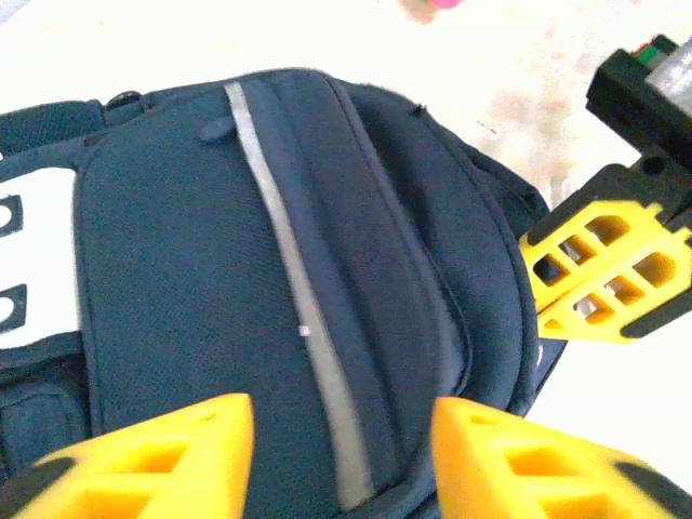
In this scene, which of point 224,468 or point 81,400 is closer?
point 224,468

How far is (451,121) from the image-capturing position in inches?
14.76

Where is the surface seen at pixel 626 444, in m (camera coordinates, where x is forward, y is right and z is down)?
(0.268, 0.183, 0.116)

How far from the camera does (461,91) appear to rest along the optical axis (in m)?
0.389

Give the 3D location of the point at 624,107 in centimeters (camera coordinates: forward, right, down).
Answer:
(14.3, 9.7, -5.3)

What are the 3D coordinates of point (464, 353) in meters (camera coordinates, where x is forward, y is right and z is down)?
(0.150, 0.044, 0.032)

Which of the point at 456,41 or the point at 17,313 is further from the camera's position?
the point at 456,41

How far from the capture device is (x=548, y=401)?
10.97 inches

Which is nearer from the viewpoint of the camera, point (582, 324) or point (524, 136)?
point (582, 324)

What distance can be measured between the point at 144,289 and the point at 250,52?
292mm

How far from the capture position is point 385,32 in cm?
42.0

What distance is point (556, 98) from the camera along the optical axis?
38.6 cm

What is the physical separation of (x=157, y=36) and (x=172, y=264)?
315 millimetres

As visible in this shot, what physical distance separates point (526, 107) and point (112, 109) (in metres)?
0.337

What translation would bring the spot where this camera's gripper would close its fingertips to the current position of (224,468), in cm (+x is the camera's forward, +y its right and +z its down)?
(-1.9, -2.1, 0.2)

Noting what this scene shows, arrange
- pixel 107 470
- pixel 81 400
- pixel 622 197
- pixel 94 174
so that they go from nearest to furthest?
pixel 107 470, pixel 622 197, pixel 81 400, pixel 94 174

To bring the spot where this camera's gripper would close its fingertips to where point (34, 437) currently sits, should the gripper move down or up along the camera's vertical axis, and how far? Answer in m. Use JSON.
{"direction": "down", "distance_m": 0.046}

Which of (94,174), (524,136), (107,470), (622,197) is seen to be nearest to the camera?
(107,470)

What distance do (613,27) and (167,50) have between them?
447 millimetres

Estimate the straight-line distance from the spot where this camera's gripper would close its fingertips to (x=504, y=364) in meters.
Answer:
0.075

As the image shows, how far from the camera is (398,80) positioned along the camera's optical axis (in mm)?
395

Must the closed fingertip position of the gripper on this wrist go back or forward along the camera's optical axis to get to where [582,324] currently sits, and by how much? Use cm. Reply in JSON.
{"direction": "forward", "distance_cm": 5.9}

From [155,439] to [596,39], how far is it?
517 millimetres

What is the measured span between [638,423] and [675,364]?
0.052m

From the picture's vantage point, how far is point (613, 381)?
0.284m

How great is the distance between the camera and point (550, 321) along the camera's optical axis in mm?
160

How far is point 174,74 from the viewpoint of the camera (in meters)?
0.397
